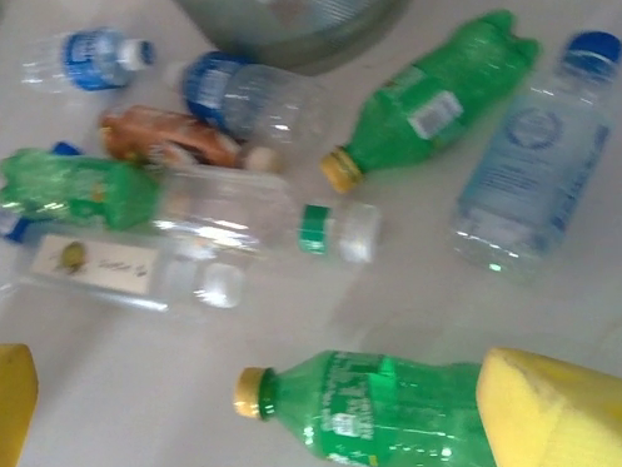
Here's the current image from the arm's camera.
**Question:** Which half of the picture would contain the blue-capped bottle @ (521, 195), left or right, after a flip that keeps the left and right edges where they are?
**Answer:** right

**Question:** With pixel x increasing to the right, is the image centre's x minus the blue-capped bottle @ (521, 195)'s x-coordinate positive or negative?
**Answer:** negative

